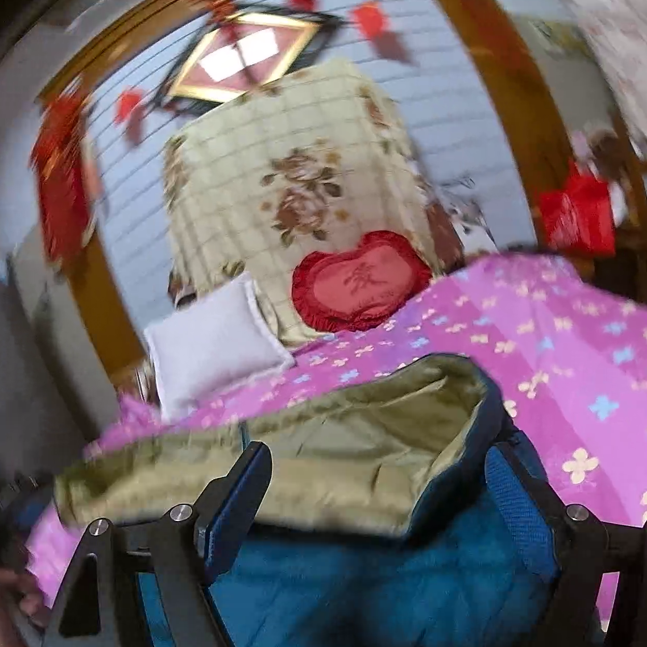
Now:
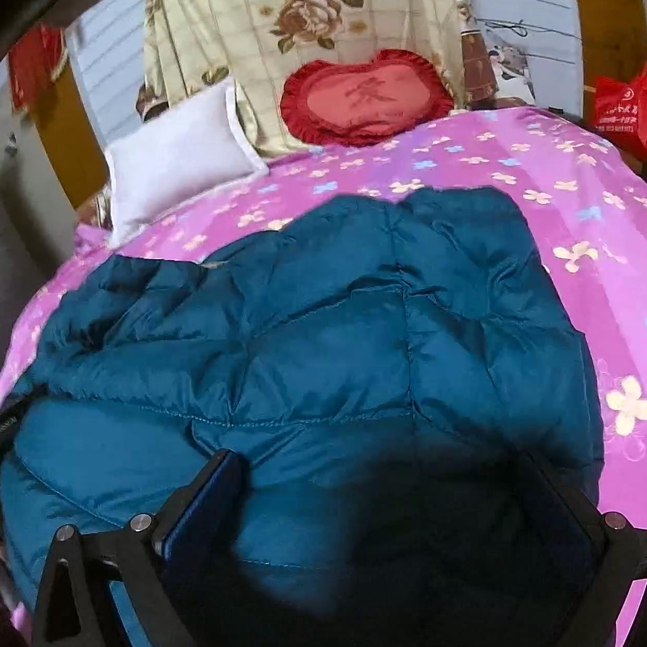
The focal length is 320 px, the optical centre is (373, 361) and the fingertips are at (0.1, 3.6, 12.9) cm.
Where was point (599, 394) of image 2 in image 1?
[557, 466]
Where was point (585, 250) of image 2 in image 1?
[540, 377]
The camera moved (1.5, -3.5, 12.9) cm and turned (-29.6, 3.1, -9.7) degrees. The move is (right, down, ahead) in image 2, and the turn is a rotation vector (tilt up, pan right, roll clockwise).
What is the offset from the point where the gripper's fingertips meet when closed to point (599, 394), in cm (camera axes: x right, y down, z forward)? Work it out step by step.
Match in image 1: (557, 466)
Lens distortion: too large to triangulate
Depth by eye: about 15.8 cm
Right of the camera: about 13.7 cm
Down from the camera: about 2.0 cm
From the fingertips = (right, down, depth) - fingertips = (13.7, 2.0, 15.8) - (0.1, 3.6, 12.9) = (13.6, -1.6, 2.9) cm
Is that point where the fingertips would close? no
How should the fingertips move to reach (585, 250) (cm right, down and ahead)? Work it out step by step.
Match in image 1: (540, 377)
Lens distortion: too large to triangulate
Depth by eye: about 24.0 cm
Right of the camera: about 20.0 cm
Down from the camera: about -10.5 cm
From the fingertips = (right, down, depth) - fingertips = (20.0, -10.5, 24.0) - (0.1, 3.6, 12.9) = (19.9, -14.1, 11.1) cm
Is that point where the fingertips would close? no
